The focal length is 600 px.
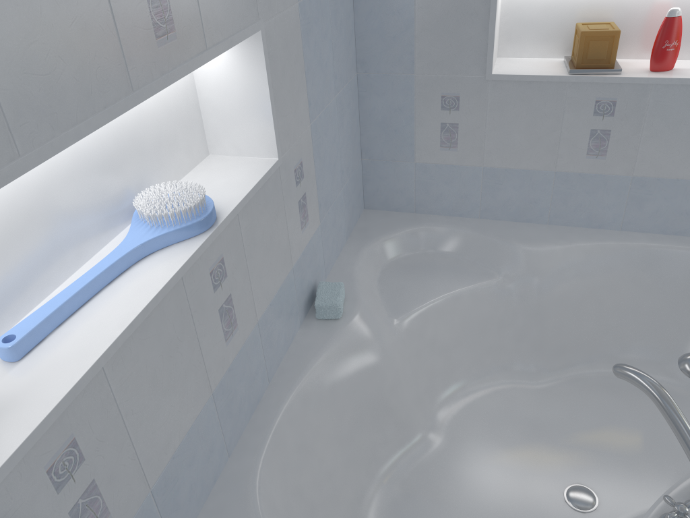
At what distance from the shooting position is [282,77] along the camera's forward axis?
151cm

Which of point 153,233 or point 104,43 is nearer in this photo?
point 104,43

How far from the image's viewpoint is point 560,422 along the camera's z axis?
78.8 inches

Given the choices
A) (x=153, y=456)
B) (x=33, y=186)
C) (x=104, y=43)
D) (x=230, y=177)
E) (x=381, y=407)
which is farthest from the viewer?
(x=381, y=407)

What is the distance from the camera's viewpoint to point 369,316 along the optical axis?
1.91m

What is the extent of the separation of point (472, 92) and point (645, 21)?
0.60 m

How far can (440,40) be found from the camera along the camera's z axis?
78.6 inches

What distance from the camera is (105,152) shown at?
1.19 meters

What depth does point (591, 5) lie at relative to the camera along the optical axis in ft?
6.51

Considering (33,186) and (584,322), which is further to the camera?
(584,322)

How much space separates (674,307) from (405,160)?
110 cm

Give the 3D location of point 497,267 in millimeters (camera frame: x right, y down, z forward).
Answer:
(553, 31, 2164)

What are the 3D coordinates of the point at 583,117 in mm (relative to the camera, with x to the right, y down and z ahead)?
(798, -473, 2001)

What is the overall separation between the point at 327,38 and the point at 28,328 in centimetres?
124

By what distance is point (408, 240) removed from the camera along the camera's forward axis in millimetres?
2295

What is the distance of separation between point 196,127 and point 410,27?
2.92 ft

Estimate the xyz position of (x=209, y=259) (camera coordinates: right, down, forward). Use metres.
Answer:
(-0.28, 0.00, 1.25)

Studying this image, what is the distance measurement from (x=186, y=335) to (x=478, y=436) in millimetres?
1176

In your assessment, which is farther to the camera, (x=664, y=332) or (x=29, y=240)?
(x=664, y=332)

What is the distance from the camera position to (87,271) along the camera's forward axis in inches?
42.7

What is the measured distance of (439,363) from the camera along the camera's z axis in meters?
2.09

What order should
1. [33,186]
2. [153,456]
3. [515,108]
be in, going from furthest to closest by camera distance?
[515,108] → [153,456] → [33,186]

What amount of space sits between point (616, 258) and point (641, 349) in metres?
0.35
